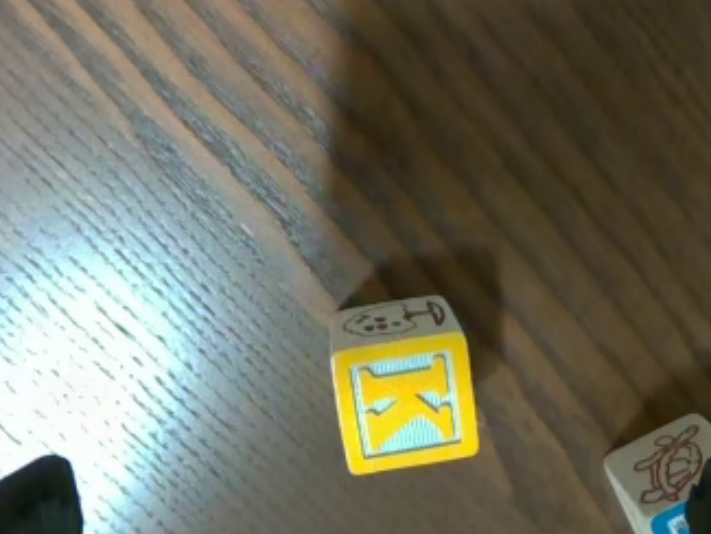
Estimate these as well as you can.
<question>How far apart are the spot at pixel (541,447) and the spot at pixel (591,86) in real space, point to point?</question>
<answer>3.8 in.</answer>
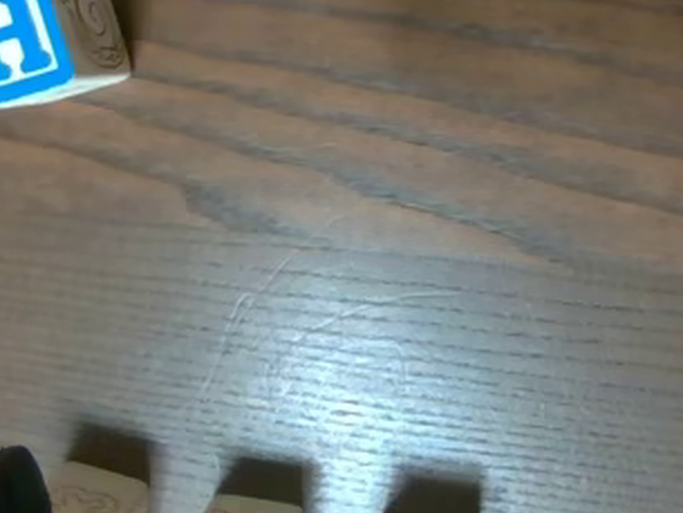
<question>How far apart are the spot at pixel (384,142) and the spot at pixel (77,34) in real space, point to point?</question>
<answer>3.2 in.</answer>
